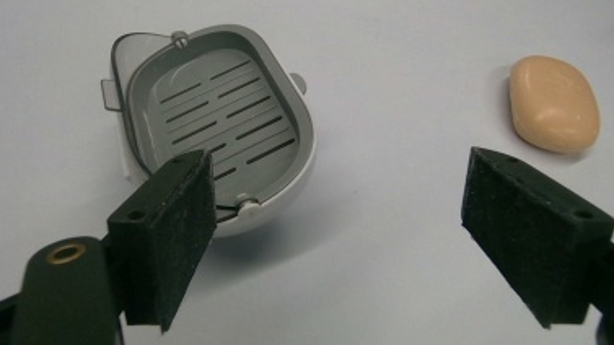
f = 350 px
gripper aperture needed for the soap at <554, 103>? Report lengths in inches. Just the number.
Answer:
2.3
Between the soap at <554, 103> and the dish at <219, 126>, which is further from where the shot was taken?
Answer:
soap
